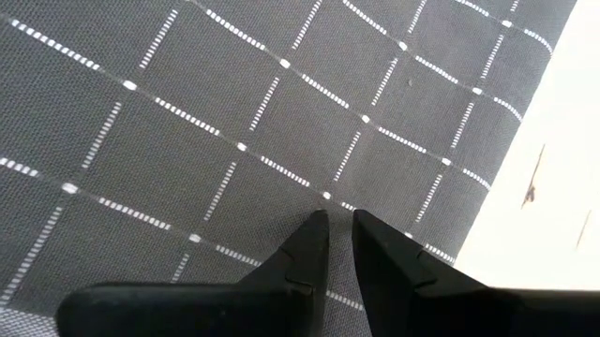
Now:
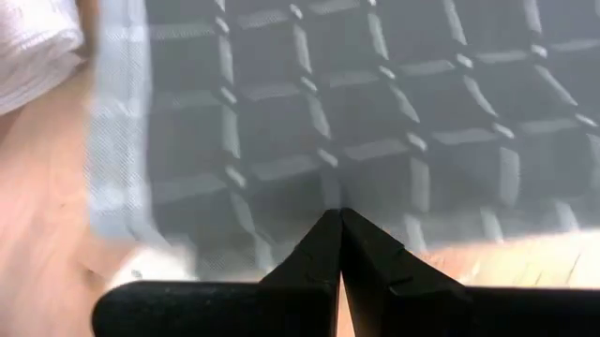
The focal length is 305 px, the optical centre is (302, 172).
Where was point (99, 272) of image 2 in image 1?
out of view
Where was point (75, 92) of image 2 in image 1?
out of view
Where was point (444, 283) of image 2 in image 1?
on the gripper
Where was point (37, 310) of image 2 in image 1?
out of view
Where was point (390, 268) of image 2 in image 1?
on the gripper
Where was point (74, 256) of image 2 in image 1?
out of view
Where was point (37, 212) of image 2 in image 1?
out of view
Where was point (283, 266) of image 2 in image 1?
on the gripper
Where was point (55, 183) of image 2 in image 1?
out of view
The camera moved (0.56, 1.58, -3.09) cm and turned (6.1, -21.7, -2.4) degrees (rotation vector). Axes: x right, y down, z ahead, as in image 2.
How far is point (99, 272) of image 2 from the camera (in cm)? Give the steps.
Same point in image 1: out of view, so can't triangulate
Depth: about 13.1 cm
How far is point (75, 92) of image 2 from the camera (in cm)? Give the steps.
Same point in image 1: out of view, so can't triangulate
Depth: about 13.5 cm
